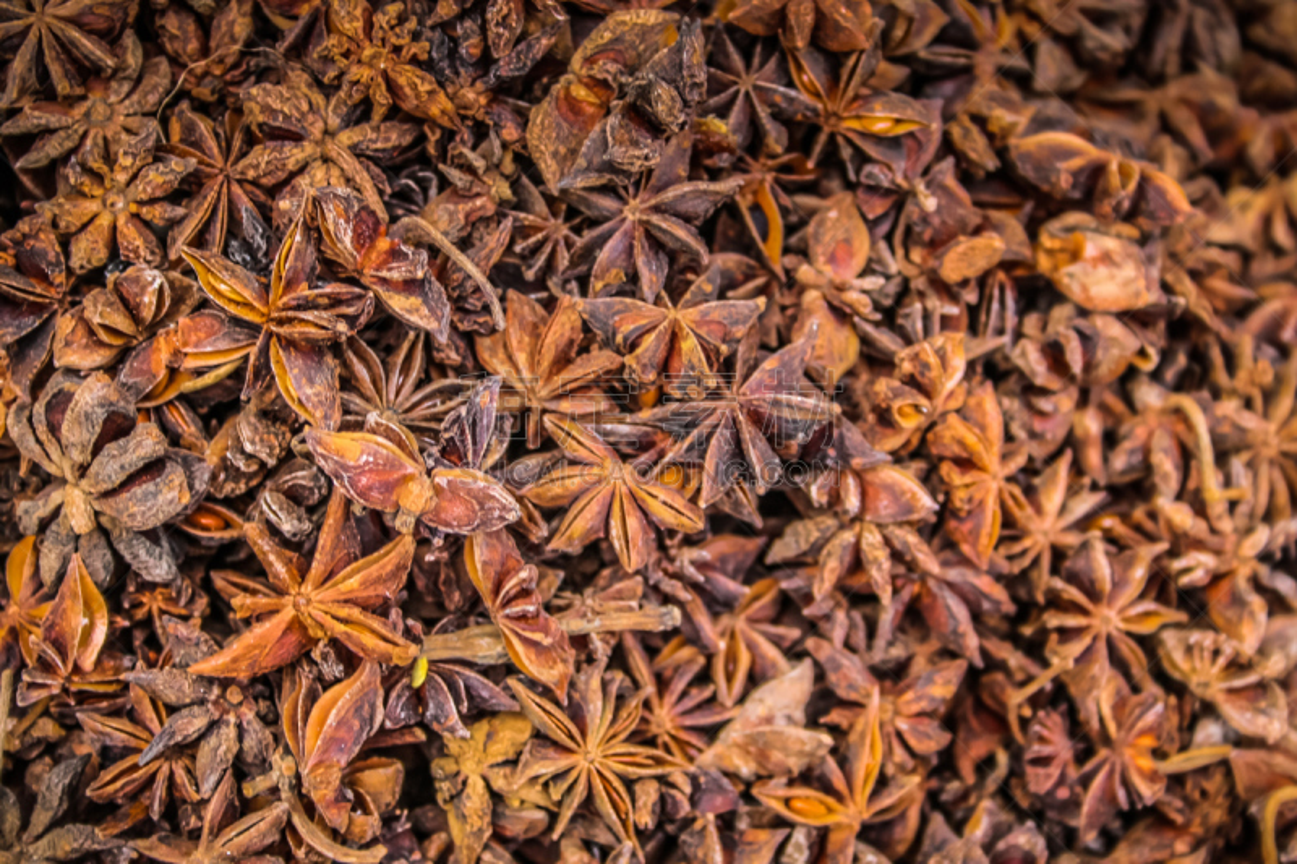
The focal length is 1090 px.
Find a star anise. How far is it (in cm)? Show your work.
Pixel: (315, 600)
Opposite edges: (190, 667), (412, 556)
Apparent size = sqrt((412 - 190)^2 + (667 - 556)^2) = 248 px
Real size ≈ 3.1 cm
Distance from the camera = focal length * real size / apparent size = 1090 * 3.1 / 248 = 13.6 cm
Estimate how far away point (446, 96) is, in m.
0.145
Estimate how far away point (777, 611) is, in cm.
16.1
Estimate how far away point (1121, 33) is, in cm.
17.5
